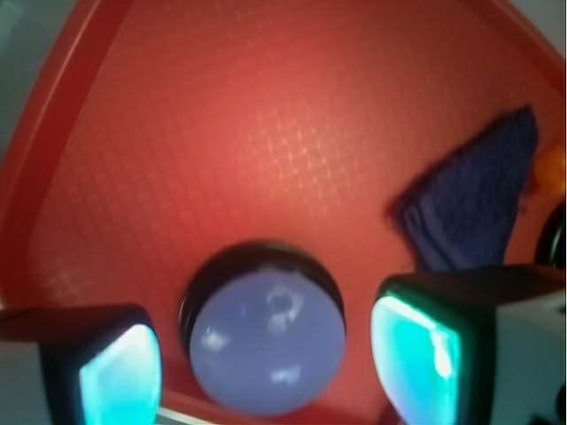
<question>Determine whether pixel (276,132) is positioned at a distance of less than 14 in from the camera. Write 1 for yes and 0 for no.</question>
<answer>1</answer>
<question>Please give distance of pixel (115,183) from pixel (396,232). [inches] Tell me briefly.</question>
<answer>Straight-line distance, pixel (115,183) to pixel (396,232): 5.9 in.</answer>
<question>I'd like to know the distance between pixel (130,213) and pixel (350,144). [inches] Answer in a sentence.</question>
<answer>The vector from pixel (130,213) to pixel (350,144) has a length of 4.7 in.</answer>
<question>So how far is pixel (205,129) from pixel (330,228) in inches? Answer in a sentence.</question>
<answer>As the crow flies, pixel (205,129) to pixel (330,228) is 3.2 in.</answer>
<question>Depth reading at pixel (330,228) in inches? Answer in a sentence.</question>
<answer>The depth of pixel (330,228) is 6.2 in.</answer>
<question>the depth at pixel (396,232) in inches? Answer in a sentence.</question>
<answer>In camera coordinates, pixel (396,232) has a depth of 6.3 in.</answer>
